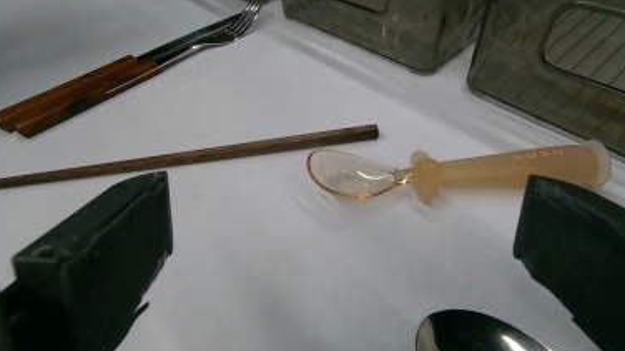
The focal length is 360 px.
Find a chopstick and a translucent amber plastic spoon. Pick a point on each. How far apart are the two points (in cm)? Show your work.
Chopstick: pixel (358, 133), depth ≈ 19.6 cm
Translucent amber plastic spoon: pixel (356, 177), depth ≈ 17.7 cm
Gap across the image ≈ 2.3 cm
Depth gap = 19.6 - 17.7 = 1.9 cm
Total distance = sqrt(gap across the image^2 + depth gap^2) = sqrt(2.3^2 + 1.9^2) = 3.0 cm
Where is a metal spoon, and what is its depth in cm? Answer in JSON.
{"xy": [459, 333], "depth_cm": 11.0}
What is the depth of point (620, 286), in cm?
6.1
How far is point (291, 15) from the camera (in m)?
0.297
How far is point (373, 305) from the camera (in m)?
0.135
